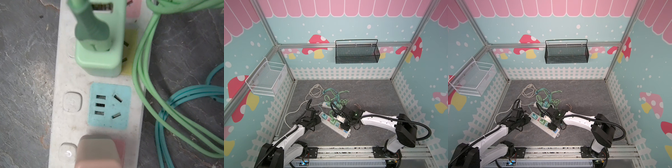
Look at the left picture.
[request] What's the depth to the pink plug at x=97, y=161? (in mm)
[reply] 80 mm
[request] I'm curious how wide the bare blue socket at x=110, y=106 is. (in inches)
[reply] 1.3 in
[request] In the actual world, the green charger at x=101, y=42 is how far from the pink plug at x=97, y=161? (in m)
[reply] 0.055 m
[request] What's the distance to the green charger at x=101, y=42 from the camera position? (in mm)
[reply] 68 mm
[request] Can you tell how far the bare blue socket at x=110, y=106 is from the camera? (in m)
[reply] 0.129 m
